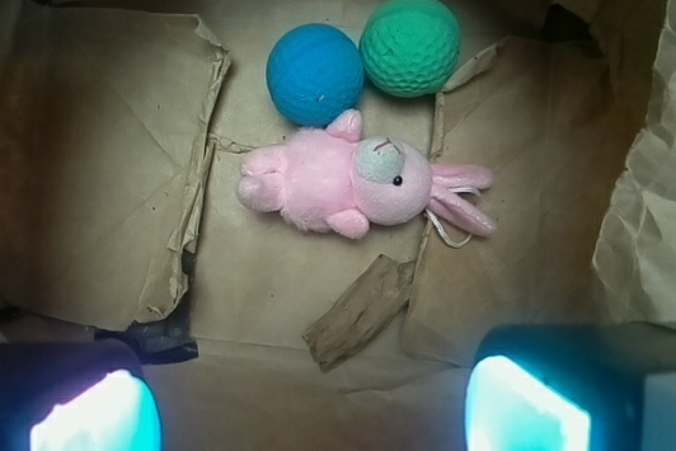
I'm trying to tell which is farther from the camera, the wood chip at (360,311) or the paper bag at (653,139).
Answer:
wood chip
open gripper how much for the wood chip at (360,311)? Report lengths in meters. Digits only.
Answer:
0.023
I'm curious how long the wood chip at (360,311) is. Report lengths in meters. Digits only.
Answer:
0.064
